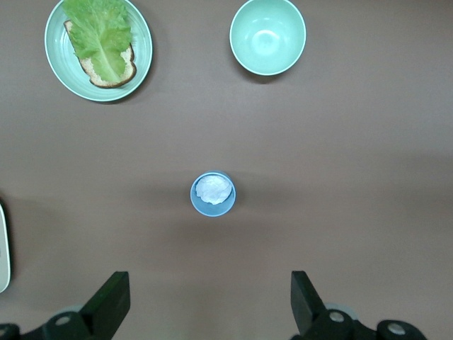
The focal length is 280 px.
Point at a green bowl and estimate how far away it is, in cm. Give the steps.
Location: (267, 33)
Endpoints: (229, 37), (305, 37)
Size in pixels = 305 - 229 = 76 px
True size ≈ 13.5 cm
Depth = focal length · true size / size in pixels = 280 · 13.5 / 76 = 49.7 cm
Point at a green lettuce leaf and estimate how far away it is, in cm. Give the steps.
Location: (100, 35)
Endpoints: (71, 40), (131, 40)
Size in pixels = 131 - 71 = 60 px
True size ≈ 10.9 cm
Depth = focal length · true size / size in pixels = 280 · 10.9 / 60 = 50.9 cm
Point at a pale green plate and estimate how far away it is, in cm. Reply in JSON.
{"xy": [65, 64], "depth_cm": 52.2}
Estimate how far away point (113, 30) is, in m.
0.494
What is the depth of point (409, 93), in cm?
54.9
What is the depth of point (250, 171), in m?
0.574
